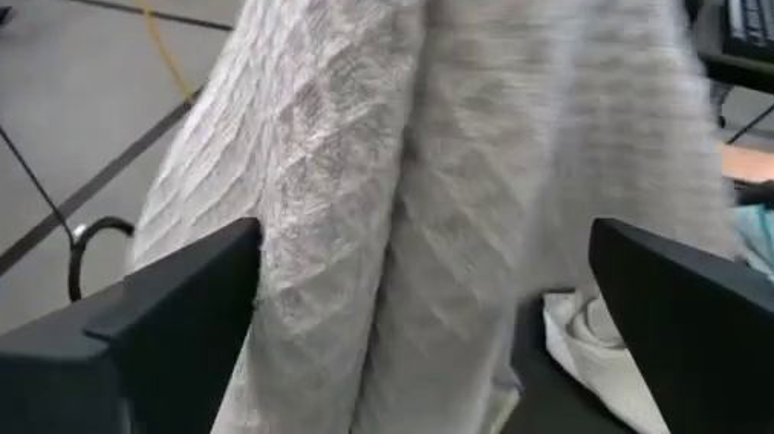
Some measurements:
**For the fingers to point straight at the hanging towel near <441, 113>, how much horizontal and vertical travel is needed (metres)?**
0.001 to the right, 0.033 up

